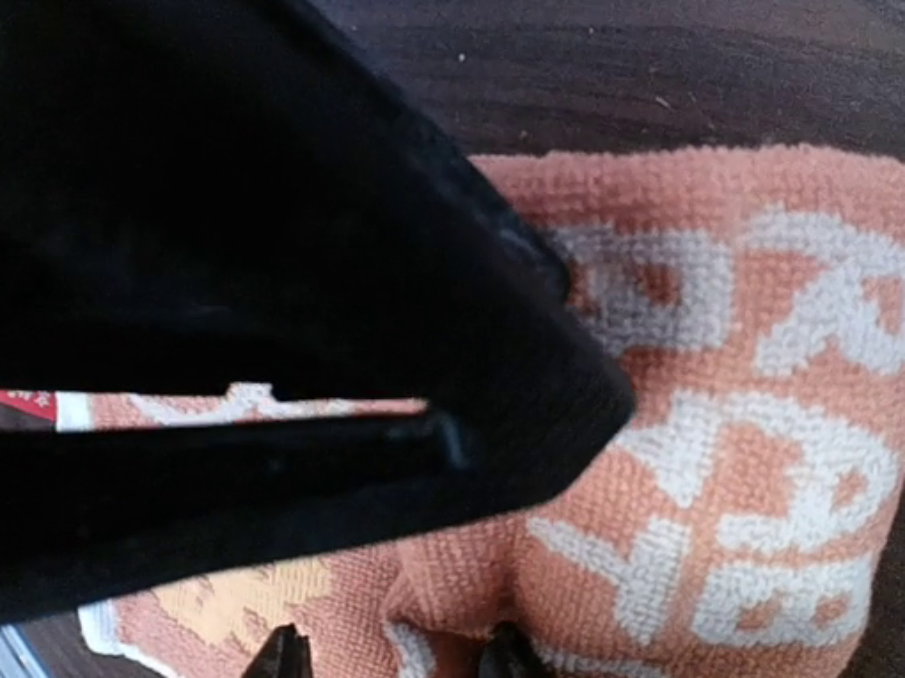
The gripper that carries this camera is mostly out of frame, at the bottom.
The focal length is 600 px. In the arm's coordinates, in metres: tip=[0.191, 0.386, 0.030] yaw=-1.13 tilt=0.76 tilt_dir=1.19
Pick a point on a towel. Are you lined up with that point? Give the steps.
Towel: pixel (689, 590)
Where the gripper would land if lowered vertically: (394, 652)
Error right in the image ≈ 0.048 m
Error up in the image ≈ 0.020 m
Image right, in the arm's axes = (cos(yaw), sin(yaw)) = (cos(-1.13), sin(-1.13)) = (0.427, -0.904)
Image up, in the arm's axes = (-sin(yaw), cos(yaw)) = (0.904, 0.427)
Move = error right × image right + error up × image up = 0.048 × (0.427, -0.904) + 0.020 × (0.904, 0.427) = (0.039, -0.035) m
New position = tip + move = (0.191, 0.386) + (0.039, -0.035) = (0.230, 0.351) m
Length of the move = √(0.039² + (-0.035)²) = 0.052 m
Lined up (within 0.02 m)? 0.052 ≥ 0.02, so no
